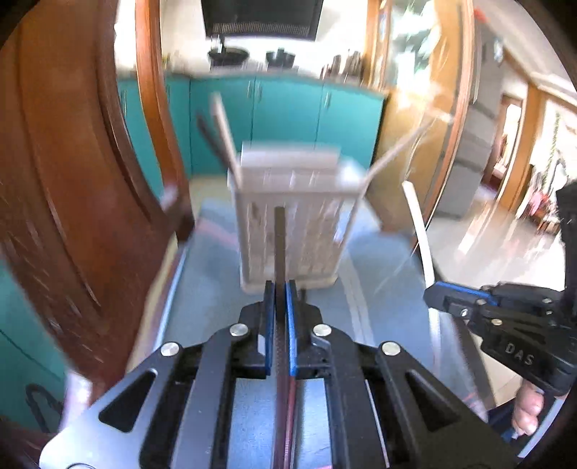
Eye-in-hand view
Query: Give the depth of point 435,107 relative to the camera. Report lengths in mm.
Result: Around 715 mm.
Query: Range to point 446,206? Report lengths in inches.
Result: Somewhere near 55.8 in.
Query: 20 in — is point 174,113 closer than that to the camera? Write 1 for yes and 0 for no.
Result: 0
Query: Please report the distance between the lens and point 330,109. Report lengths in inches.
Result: 48.5 in from the camera.
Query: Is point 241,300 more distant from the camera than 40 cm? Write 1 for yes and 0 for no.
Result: 0
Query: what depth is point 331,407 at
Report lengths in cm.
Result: About 4.5 cm.
